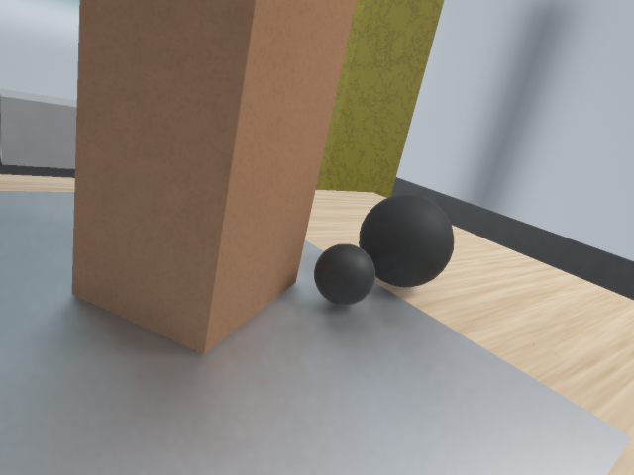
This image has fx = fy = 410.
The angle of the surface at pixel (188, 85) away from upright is 0°.
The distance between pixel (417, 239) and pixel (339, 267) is 6.1 cm.
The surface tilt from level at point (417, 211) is 36°.
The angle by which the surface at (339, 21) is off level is 90°.
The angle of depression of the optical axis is 18°.
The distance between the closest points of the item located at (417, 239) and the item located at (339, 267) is 1.6 cm.
